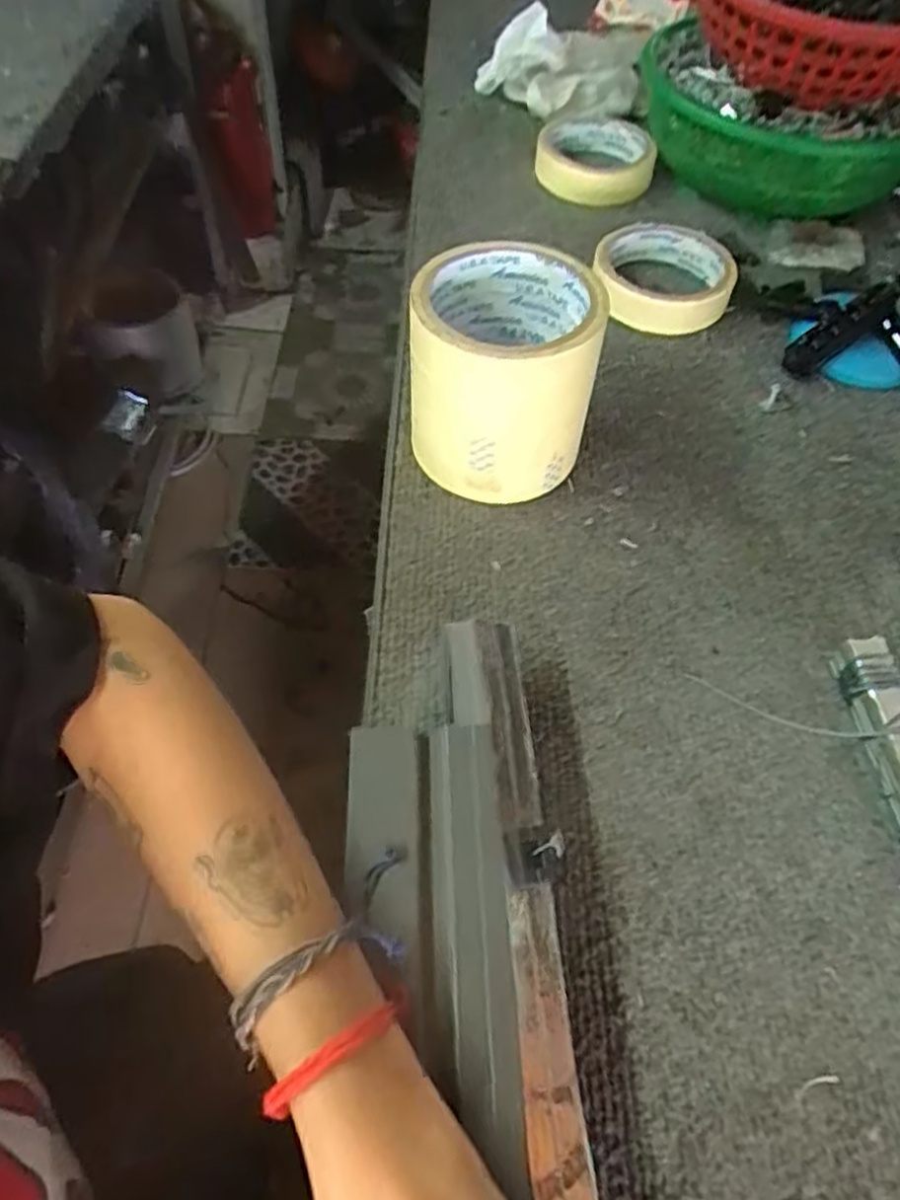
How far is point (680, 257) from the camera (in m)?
0.500
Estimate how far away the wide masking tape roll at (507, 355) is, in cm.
39.4
